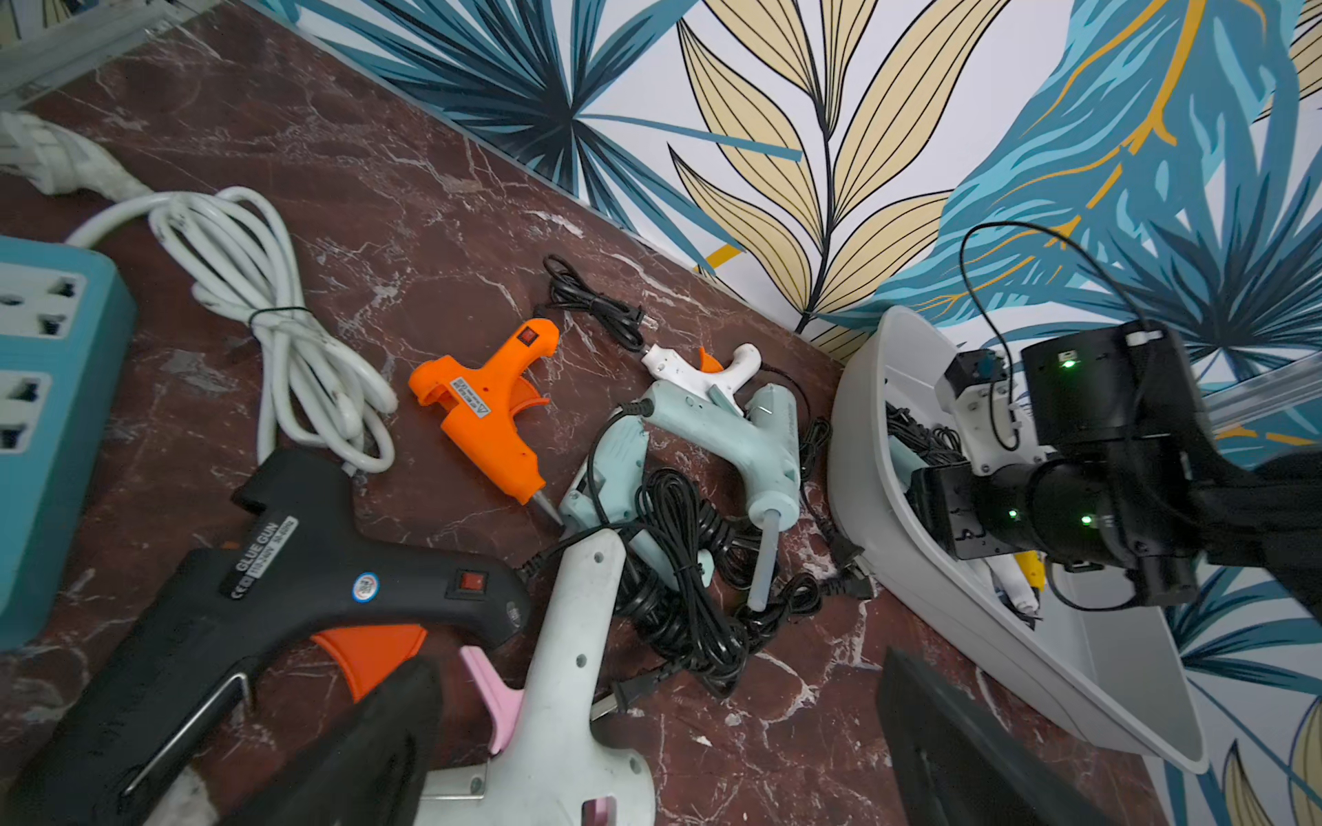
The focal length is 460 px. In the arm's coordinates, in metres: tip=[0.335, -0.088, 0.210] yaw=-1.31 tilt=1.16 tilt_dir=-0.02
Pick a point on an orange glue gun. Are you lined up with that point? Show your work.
Orange glue gun: pixel (486, 415)
Spot straight below the gripper: (446, 721)
Gap right in the picture ≈ -0.019 m (measured parallel to the ground, though from here the point appears right of the landing spot)
Gap up in the picture ≈ 0.151 m
Picture right, in the arm's axes = (cos(yaw), sin(yaw)) = (cos(-1.31), sin(-1.31)) = (0.258, -0.966)
Picture up, in the arm's axes = (-sin(yaw), cos(yaw)) = (0.966, 0.258)
Move = gap right × picture right + gap up × picture up = -0.019 × (0.258, -0.966) + 0.151 × (0.966, 0.258) = (0.141, 0.057) m
New position = tip + move = (0.335, -0.088) + (0.141, 0.057) = (0.476, -0.031) m
Distance to move = √(0.141² + 0.057²) = 0.152 m
Lined up (within 0.02 m)? 0.152 ≥ 0.02, so no
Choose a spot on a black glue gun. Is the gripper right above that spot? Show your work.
Black glue gun: pixel (300, 572)
Spot straight below the gripper: (446, 721)
Gap right in the picture ≈ -0.078 m
Gap up in the picture ≈ 0.048 m
Picture right, in the arm's axes = (cos(yaw), sin(yaw)) = (cos(-1.31), sin(-1.31)) = (0.258, -0.966)
Picture up, in the arm's axes = (-sin(yaw), cos(yaw)) = (0.966, 0.258)
Move = gap right × picture right + gap up × picture up = -0.078 × (0.258, -0.966) + 0.048 × (0.966, 0.258) = (0.026, 0.088) m
New position = tip + move = (0.335, -0.088) + (0.026, 0.088) = (0.361, 0.000) m
Distance to move = √(0.026² + 0.088²) = 0.092 m
Lined up (within 0.02 m)? 0.092 ≥ 0.02, so no
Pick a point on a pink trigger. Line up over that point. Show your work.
Pink trigger: pixel (502, 704)
Spot straight below the gripper: (446, 721)
Gap right in the picture ≈ 0.019 m
Gap up in the picture ≈ 0.006 m
Picture right, in the arm's axes = (cos(yaw), sin(yaw)) = (cos(-1.31), sin(-1.31)) = (0.258, -0.966)
Picture up, in the arm's axes = (-sin(yaw), cos(yaw)) = (0.966, 0.258)
Move = gap right × picture right + gap up × picture up = 0.019 × (0.258, -0.966) + 0.006 × (0.966, 0.258) = (0.011, -0.017) m
New position = tip + move = (0.335, -0.088) + (0.011, -0.017) = (0.346, -0.105) m
Distance to move = √(0.011² + (-0.017)²) = 0.02025 m
Lined up to begin with (within 0.02 m)? 0.02025 ≥ 0.02, so no
